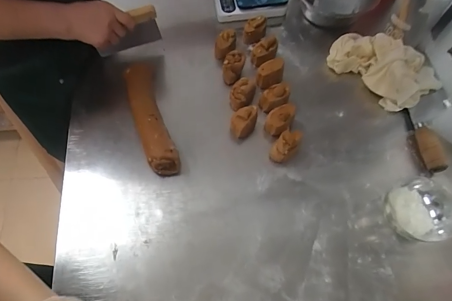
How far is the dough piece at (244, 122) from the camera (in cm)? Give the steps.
Opposite edges: (244, 106), (244, 138)
Actual size ≈ 6.5 cm
Apparent size = 138 − 106 = 32 px
Focal length ≈ 300 px
Depth = focal length × actual size / apparent size = 300 × 6.5 / 32 = 60.9 cm
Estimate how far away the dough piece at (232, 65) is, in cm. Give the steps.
Opposite edges: (237, 50), (227, 85)
Actual size ≈ 8.1 cm
Apparent size = √((237 − 227)² + (85 − 50)²) = 36 px
Depth = focal length × actual size / apparent size = 300 × 8.1 / 36 = 67.5 cm
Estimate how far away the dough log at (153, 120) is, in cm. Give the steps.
Opposite edges: (131, 64), (169, 176)
Actual size ≈ 24.5 cm
Apparent size = √((169 − 131)² + (176 − 64)²) = 118 px
Depth = focal length × actual size / apparent size = 300 × 24.5 / 118 = 62.3 cm
